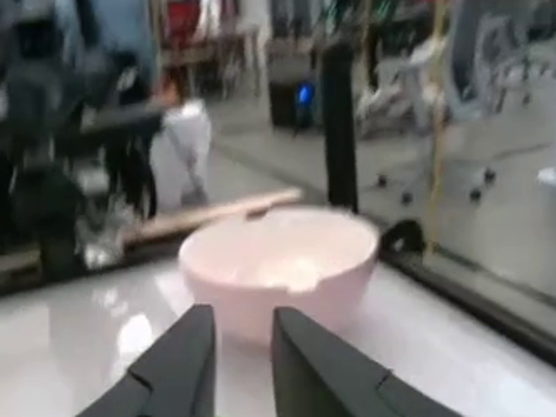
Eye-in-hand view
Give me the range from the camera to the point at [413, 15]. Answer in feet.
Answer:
14.5 ft.
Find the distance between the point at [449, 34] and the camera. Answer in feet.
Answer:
13.1 ft.
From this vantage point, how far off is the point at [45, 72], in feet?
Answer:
1.6 ft.
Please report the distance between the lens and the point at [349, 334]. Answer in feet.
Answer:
1.8 ft.
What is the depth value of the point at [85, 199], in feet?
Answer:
2.2 ft.
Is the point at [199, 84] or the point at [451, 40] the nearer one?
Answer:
The point at [451, 40].
